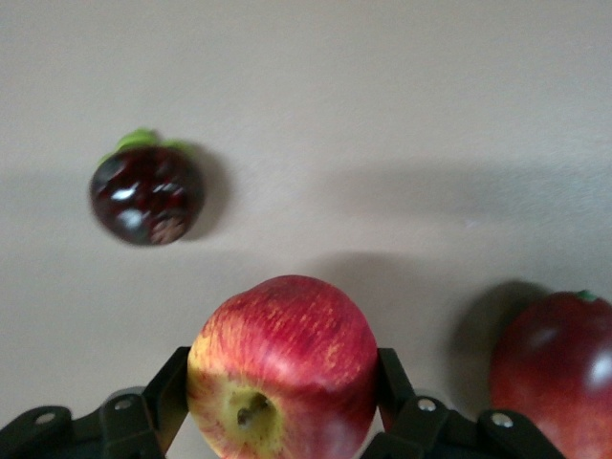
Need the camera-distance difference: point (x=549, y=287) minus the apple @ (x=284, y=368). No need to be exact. 11 centimetres
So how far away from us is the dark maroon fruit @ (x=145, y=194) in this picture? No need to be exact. 19 centimetres
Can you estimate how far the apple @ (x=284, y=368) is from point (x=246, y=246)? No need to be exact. 13 centimetres
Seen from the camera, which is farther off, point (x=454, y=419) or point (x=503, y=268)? Point (x=503, y=268)
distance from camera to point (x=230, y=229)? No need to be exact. 24 centimetres
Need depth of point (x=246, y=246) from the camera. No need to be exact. 24 centimetres
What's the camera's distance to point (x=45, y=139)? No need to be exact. 24 centimetres
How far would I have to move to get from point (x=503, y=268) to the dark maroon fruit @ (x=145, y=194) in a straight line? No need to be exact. 21 centimetres
